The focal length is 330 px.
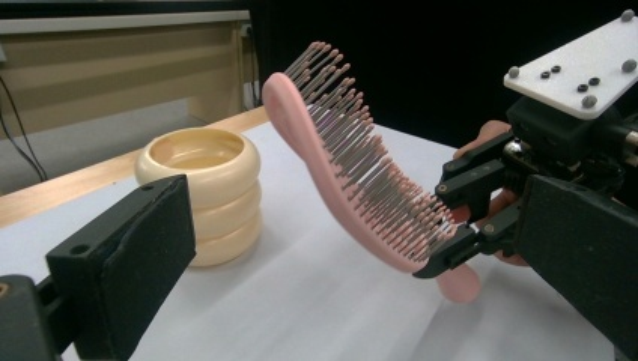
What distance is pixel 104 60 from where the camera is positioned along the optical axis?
134.8cm

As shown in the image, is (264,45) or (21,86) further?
(264,45)

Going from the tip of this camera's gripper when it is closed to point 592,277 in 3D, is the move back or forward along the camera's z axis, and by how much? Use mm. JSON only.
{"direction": "back", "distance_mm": 42}

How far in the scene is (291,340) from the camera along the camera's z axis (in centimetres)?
24.0

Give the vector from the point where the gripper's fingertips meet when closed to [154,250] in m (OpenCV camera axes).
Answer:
(-0.048, 0.009, -0.039)

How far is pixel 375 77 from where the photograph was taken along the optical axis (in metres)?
1.25

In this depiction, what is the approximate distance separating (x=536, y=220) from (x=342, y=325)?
0.20 meters

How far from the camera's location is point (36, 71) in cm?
119.6

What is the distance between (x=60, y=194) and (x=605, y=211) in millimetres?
500

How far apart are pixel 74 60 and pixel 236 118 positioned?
42.32 inches

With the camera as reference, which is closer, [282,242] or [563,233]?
[563,233]

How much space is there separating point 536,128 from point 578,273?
0.440 feet

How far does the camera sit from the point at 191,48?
1.62 metres

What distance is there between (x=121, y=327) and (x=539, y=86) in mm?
207

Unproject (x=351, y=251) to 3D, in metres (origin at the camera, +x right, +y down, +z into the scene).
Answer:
(0.034, 0.071, 0.321)

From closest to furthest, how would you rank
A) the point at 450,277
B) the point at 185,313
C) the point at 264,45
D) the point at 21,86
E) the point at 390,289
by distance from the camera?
the point at 450,277, the point at 185,313, the point at 390,289, the point at 21,86, the point at 264,45

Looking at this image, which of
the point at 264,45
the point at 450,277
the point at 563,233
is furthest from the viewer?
the point at 264,45

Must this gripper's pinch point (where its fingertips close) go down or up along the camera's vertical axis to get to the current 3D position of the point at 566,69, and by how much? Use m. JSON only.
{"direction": "up", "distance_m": 0.066}

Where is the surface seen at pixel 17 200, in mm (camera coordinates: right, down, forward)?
(-358, 25, 385)

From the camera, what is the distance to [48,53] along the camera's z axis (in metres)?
1.20

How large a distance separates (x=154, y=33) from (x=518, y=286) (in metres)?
1.67

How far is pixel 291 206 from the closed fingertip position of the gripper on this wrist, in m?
0.27

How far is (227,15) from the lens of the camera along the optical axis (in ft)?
5.44

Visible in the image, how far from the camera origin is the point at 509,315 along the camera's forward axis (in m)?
0.27

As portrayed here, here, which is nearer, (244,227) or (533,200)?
(533,200)

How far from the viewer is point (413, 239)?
161 millimetres

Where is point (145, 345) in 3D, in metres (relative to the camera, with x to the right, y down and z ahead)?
(-0.123, 0.118, 0.230)
